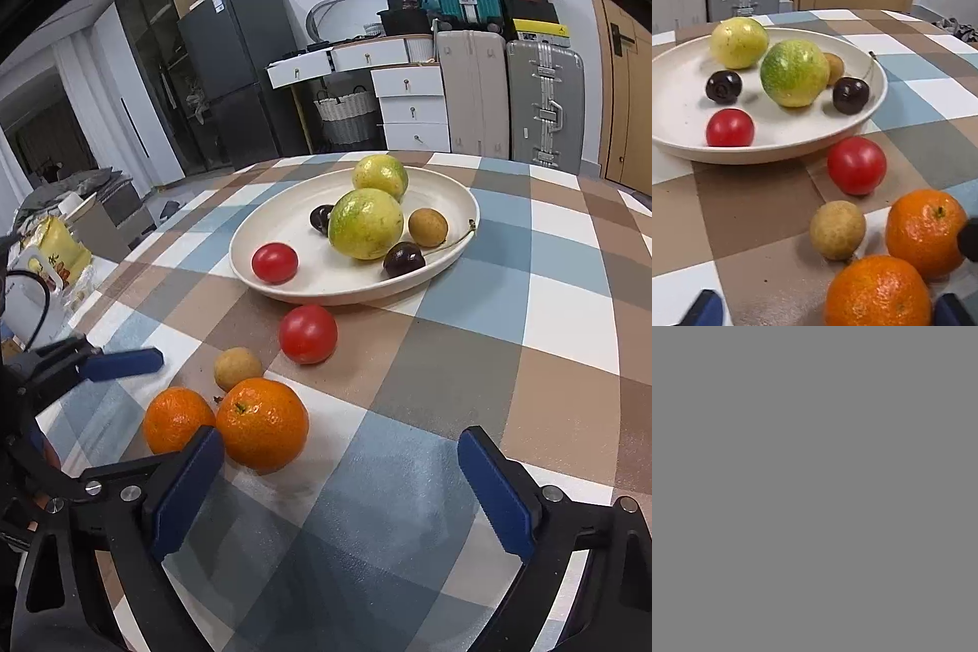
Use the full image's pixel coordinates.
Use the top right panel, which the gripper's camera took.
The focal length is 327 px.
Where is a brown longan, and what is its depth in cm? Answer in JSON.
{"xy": [837, 230], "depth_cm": 13.8}
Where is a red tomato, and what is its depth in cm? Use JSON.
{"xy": [728, 128], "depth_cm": 17.0}
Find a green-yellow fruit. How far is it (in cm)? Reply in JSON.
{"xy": [793, 73], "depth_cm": 19.3}
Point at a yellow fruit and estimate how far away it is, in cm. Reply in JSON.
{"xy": [738, 43], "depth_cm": 23.7}
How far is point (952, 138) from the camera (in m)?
0.230
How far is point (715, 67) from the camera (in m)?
0.267
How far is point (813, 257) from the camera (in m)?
0.153
